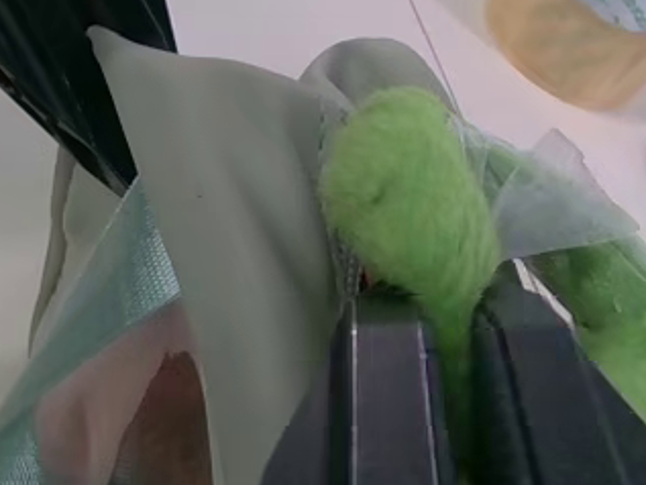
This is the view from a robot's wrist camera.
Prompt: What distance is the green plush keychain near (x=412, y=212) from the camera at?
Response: 8.5 centimeters.

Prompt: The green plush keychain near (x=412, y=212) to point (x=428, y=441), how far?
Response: 2.9 centimeters.

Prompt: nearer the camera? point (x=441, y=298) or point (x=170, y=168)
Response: Point (x=441, y=298).

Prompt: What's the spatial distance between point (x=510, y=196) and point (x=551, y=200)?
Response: 0.6 centimeters.

